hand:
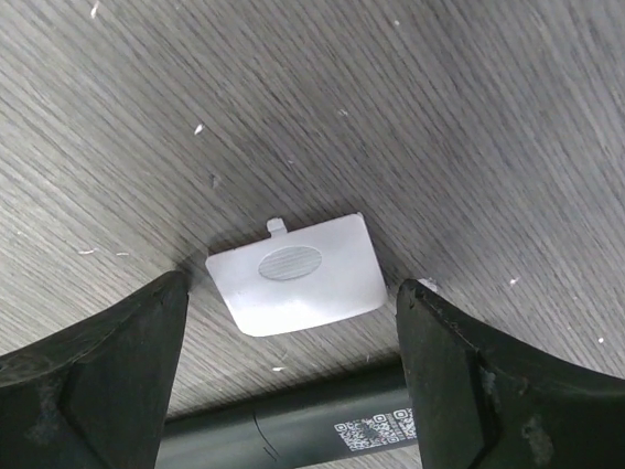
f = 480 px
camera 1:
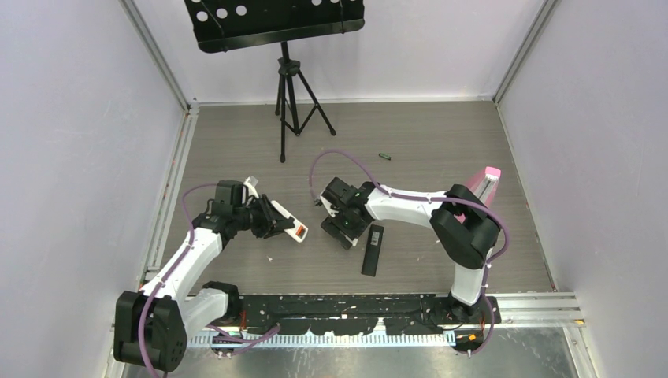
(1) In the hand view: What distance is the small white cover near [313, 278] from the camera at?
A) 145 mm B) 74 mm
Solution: A) 145 mm
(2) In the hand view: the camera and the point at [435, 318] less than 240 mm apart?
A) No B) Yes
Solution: B) Yes
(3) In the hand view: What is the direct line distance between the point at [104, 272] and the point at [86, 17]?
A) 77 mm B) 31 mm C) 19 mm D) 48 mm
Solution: A) 77 mm
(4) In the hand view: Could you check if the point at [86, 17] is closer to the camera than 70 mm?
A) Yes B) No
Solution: B) No
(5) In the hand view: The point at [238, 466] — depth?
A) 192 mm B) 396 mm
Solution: A) 192 mm
